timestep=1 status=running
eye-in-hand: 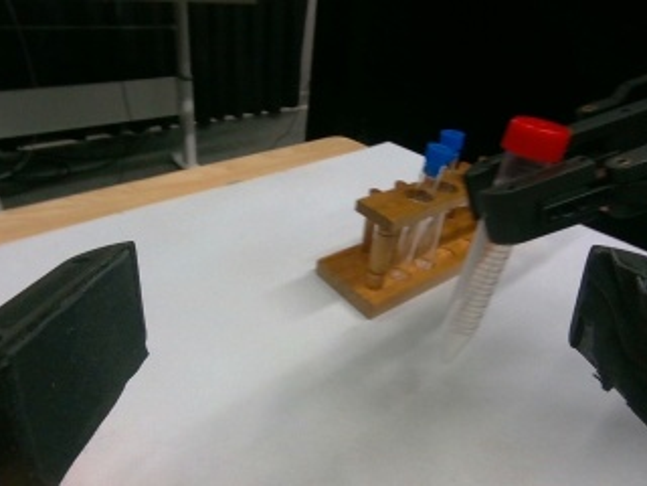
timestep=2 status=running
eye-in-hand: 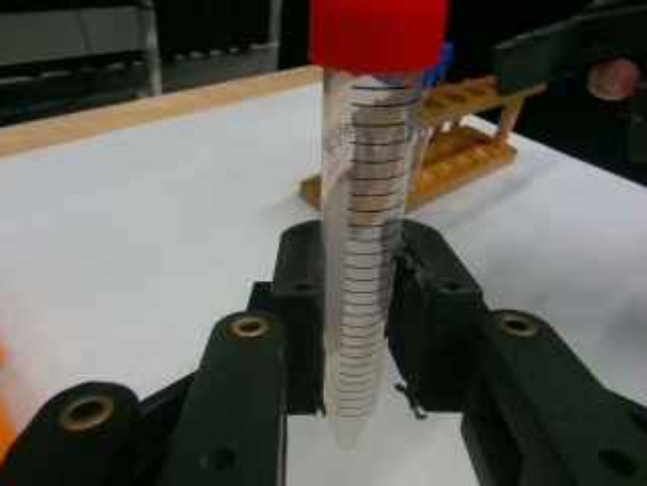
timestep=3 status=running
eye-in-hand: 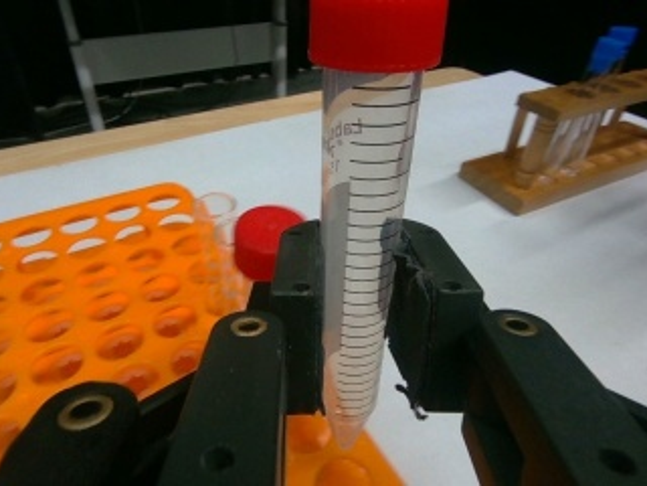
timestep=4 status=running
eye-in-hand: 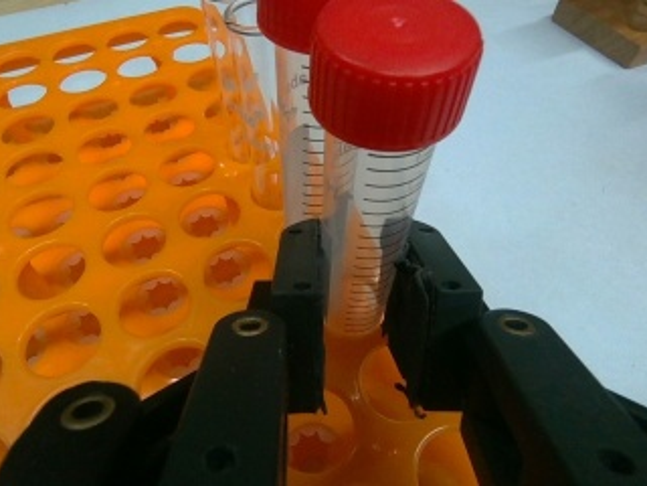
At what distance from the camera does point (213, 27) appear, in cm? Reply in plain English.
The camera depth at point (213, 27) is 10.9 centimetres.
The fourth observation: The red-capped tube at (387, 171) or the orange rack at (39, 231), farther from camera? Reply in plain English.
Comparing the orange rack at (39, 231) and the red-capped tube at (387, 171), the more distant object is the orange rack.
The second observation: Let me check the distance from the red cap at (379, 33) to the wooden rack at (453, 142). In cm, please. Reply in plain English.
The wooden rack at (453, 142) lies at a distance from the red cap at (379, 33) of about 41.3 centimetres.
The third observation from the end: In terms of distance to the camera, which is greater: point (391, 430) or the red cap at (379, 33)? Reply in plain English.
From the camera's viewpoint, the farther of point (391, 430) and the red cap at (379, 33) is point (391, 430).
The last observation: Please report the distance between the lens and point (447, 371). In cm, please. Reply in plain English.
The distance between the camera and point (447, 371) comes out to 7.9 centimetres.
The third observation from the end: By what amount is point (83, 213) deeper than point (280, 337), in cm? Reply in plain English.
Along the optical axis, point (83, 213) is offset behind point (280, 337) by 24.1 centimetres.
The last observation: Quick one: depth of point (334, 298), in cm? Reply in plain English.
The picture puts point (334, 298) at a depth of 8.8 centimetres.
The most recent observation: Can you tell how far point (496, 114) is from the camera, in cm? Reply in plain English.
The camera is separated from point (496, 114) by 23.9 centimetres.
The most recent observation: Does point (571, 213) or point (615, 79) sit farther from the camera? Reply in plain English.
Ranking point (571, 213) and point (615, 79) by depth, the farther comes out as point (615, 79).
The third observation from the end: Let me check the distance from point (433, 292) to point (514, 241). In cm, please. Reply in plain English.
The actual distance between point (433, 292) and point (514, 241) is close to 31.1 centimetres.
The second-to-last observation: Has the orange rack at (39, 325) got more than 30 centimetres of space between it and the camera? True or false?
false
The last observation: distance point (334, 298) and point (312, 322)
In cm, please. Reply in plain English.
Going straight from point (334, 298) to point (312, 322) covers 1.3 centimetres.
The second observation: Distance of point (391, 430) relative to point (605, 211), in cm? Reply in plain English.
In the real scene, point (605, 211) and point (391, 430) are separated by 33.0 centimetres, point to point.
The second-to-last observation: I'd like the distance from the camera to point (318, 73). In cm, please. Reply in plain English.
The z-distance from the camera to point (318, 73) is 242.8 centimetres.
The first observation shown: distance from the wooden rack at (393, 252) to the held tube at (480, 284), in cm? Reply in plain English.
Measured point to point, the wooden rack at (393, 252) and the held tube at (480, 284) are 14.5 centimetres apart.
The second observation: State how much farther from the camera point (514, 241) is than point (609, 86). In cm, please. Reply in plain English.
With point (609, 86) set to zero depth, point (514, 241) sits at 14.9 centimetres.
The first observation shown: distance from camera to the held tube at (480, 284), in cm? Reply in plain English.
The held tube at (480, 284) is at a depth of 18.4 centimetres.
